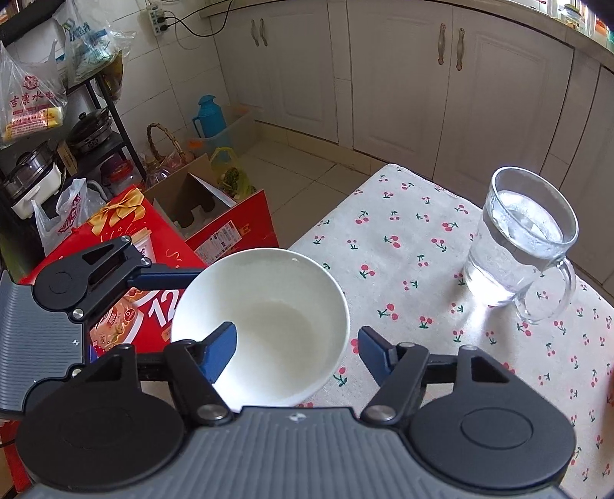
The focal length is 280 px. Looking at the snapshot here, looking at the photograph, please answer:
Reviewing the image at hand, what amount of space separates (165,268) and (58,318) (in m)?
0.09

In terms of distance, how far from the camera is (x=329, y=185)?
1.22 meters

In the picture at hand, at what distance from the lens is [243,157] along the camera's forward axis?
4.678 feet

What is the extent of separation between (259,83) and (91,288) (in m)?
1.43

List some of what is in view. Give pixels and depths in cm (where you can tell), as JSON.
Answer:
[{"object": "teal thermos", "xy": [209, 115], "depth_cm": 121.9}, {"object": "red gift box", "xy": [115, 230]}, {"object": "wicker basket", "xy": [163, 148], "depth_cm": 133.3}, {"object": "cherry-print tablecloth", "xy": [403, 246], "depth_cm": 25.6}]

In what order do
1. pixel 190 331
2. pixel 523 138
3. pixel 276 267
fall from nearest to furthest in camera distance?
pixel 190 331
pixel 276 267
pixel 523 138

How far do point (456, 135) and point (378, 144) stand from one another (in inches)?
13.68

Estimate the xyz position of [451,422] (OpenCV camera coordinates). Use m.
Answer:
(0.033, 0.034, 0.047)

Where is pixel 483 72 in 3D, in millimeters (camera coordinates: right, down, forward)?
(544, -560, 557)

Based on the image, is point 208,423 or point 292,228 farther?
point 292,228

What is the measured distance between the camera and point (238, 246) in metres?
0.70

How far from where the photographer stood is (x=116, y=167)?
40.32 inches

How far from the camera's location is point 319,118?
117.0 cm

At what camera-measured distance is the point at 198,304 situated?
0.17m

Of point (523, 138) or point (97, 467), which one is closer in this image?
point (97, 467)

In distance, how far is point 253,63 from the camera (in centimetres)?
114.4

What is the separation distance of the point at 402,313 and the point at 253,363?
0.12 metres

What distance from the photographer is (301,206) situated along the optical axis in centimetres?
116.2
